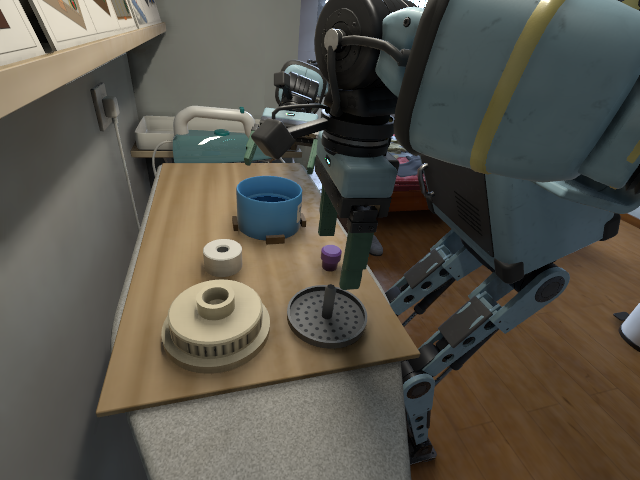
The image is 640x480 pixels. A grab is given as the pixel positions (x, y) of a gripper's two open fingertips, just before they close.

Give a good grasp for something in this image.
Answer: [[197, 264], [248, 261]]

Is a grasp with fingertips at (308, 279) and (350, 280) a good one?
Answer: No

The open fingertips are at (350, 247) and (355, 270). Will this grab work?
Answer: No

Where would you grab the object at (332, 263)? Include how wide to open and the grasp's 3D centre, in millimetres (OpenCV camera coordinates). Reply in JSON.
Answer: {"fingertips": [[312, 261], [346, 266]], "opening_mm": 53, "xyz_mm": [15, 38, 542]}

